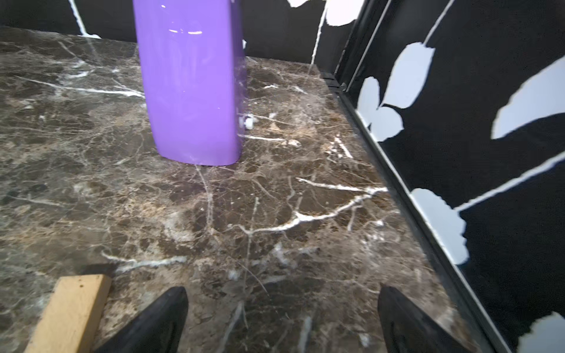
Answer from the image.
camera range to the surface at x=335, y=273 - 17.9 centimetres
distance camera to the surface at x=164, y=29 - 13.3 centimetres
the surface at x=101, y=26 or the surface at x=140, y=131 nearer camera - the surface at x=140, y=131
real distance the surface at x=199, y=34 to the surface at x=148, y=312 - 15.0 centimetres
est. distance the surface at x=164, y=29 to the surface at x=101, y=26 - 28.6 centimetres
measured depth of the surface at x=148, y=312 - 7.2 centimetres
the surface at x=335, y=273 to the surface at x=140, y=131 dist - 24.8 centimetres
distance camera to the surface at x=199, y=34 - 13.3 centimetres
